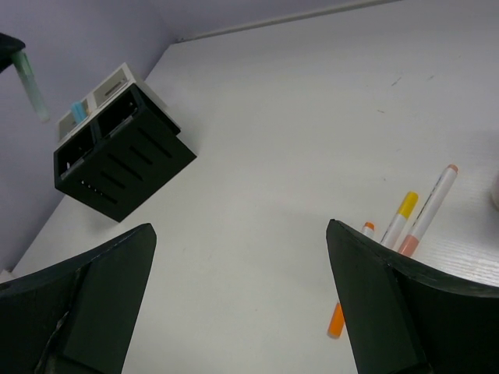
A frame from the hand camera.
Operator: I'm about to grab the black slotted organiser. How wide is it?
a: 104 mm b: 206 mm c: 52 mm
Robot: b
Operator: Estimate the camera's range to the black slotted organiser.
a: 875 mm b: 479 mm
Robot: b
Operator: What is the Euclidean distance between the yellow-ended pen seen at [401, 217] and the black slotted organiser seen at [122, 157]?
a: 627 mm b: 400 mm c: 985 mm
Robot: b
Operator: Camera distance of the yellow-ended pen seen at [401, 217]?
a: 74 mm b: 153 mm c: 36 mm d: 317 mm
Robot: d
